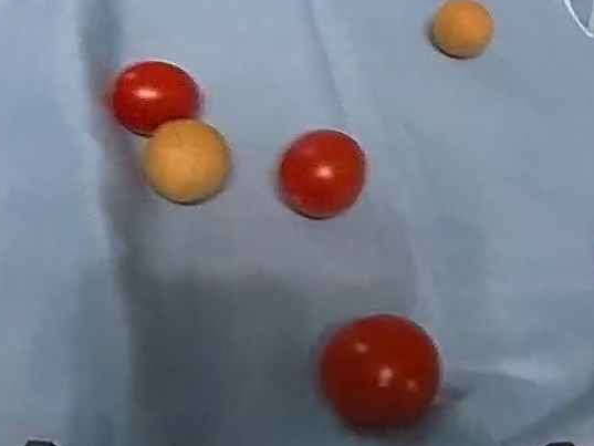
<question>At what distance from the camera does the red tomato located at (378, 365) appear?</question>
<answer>6.4 in</answer>
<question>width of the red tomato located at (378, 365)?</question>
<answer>1.2 in</answer>
